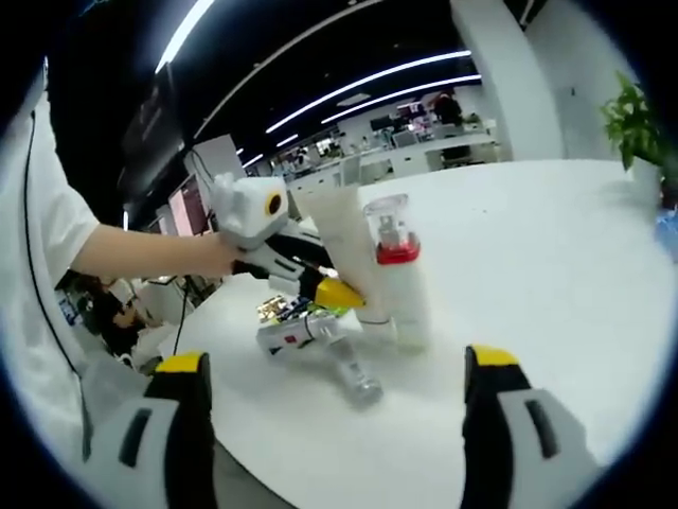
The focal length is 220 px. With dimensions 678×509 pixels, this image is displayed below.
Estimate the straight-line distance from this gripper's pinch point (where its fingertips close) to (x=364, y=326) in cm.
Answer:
13.2

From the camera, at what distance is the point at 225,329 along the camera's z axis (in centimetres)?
40.5

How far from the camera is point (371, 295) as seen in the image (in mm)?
223

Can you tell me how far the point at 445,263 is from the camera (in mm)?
341

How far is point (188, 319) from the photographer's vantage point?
1.667 feet

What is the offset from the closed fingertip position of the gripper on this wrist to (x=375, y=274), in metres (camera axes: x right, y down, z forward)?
(0.025, -0.036, 0.080)

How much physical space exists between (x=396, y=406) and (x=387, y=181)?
1.057 metres

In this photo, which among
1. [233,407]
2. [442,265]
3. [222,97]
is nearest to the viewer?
[233,407]

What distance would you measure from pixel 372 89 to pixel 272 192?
6157 millimetres

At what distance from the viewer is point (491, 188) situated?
54.1 cm

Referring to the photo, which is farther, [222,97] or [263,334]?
[222,97]

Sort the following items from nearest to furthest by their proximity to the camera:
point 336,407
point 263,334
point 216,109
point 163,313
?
point 336,407
point 263,334
point 163,313
point 216,109

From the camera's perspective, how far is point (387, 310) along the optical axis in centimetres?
22.3

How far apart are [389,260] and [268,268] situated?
12.1 centimetres

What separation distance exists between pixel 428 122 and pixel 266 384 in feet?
16.743

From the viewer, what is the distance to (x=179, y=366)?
0.248ft

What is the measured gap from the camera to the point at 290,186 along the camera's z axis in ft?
11.290

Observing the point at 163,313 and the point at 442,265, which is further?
the point at 163,313

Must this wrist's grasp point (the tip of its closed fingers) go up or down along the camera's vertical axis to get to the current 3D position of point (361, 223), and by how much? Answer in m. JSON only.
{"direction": "up", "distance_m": 0.082}

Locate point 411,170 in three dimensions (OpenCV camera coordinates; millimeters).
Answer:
(789, -877, 2141)

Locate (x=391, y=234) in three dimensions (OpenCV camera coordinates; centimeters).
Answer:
(4.5, -1.5, 17.8)

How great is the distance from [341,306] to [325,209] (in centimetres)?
9.9

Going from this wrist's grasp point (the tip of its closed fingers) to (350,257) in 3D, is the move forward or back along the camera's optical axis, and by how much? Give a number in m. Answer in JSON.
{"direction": "forward", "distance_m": 0.084}

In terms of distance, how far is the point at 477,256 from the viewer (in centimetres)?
31.9

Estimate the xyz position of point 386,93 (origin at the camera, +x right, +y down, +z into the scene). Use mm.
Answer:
(1267, -4095, 4540)

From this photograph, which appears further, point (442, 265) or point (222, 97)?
point (222, 97)

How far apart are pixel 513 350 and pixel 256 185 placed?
1.049 feet
